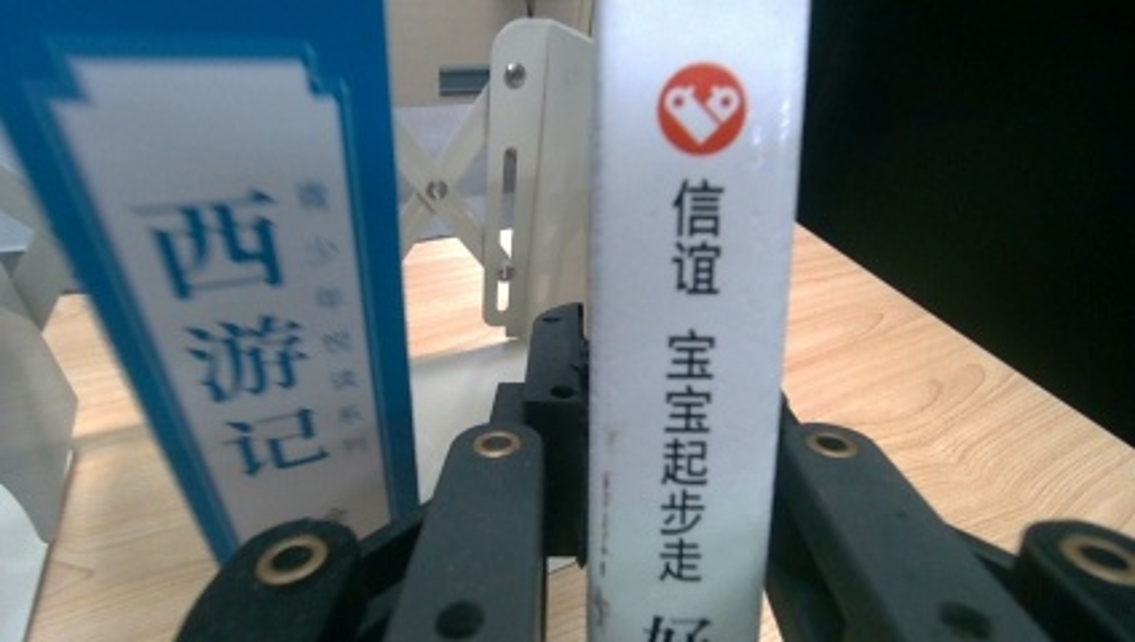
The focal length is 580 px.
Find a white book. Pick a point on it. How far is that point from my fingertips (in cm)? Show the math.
Where the fingertips would meet: pixel (617, 359), depth ~ 11.4 cm
White book: pixel (700, 108), depth ~ 5.6 cm
Ahead = object depth - fingertip depth = 5.6 - 11.4 = -5.8 cm
Right of the fingertips ~ 0.3 cm
Down from the fingertips ~ -2.8 cm
Total distance = sqrt(ahead**2 + right**2 + down**2) = sqrt((-5.8)**2 + 0.3**2 + (-2.8)**2) = 6.4 cm
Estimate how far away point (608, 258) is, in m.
0.060
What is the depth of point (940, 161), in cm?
96.2
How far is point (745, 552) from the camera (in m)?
0.067
